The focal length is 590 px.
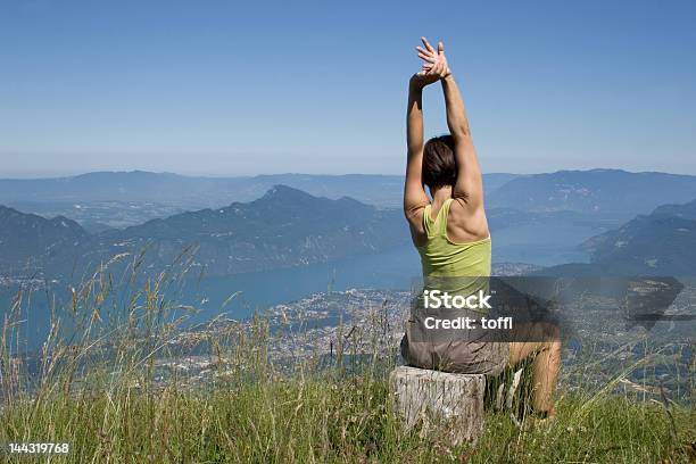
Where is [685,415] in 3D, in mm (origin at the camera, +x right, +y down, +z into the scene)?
(1965, 1070, 3457)

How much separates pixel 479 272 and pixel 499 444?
0.95m

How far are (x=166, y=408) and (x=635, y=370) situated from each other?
10.9ft

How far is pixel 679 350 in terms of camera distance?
4.10m

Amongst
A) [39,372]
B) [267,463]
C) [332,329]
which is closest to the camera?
[267,463]

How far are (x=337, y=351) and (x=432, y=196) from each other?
3.55ft

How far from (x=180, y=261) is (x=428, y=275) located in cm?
165

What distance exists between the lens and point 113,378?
3.30m

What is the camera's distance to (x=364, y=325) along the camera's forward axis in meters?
3.51

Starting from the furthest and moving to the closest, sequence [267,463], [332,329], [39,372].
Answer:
[332,329] → [39,372] → [267,463]

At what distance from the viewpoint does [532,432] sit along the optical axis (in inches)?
118

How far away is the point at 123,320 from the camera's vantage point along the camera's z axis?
11.7 feet

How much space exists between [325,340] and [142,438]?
1.61 m

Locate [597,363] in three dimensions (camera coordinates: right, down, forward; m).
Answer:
(1.69, 0.89, 4.02)

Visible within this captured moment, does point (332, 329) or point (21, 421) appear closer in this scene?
point (21, 421)

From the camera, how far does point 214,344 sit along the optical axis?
336 centimetres

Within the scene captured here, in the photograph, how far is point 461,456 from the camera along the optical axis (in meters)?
2.75

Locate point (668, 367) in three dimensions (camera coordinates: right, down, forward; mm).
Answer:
(2175, 923, 4031)

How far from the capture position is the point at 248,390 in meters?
3.51

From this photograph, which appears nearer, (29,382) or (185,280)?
(29,382)

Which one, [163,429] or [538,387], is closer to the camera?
[163,429]

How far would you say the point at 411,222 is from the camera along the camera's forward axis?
11.8 ft

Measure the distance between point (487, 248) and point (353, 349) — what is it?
3.25ft
